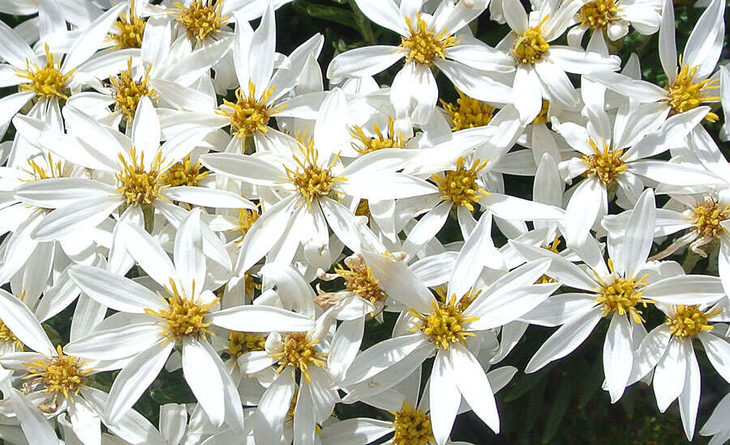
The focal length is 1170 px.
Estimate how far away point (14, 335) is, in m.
0.145
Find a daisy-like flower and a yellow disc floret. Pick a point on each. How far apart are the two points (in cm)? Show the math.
Daisy-like flower: at (171, 324), depth: about 13.7 cm
Yellow disc floret: at (182, 314), depth: about 13.7 cm
Gap across the image: about 0.2 cm
Depth gap = 13.7 - 13.7 = 0.0 cm
Total distance = sqrt(gap across the image^2 + depth gap^2) = sqrt(0.2^2 + 0.0^2) = 0.2 cm
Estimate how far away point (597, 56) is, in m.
0.146
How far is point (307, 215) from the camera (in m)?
0.141
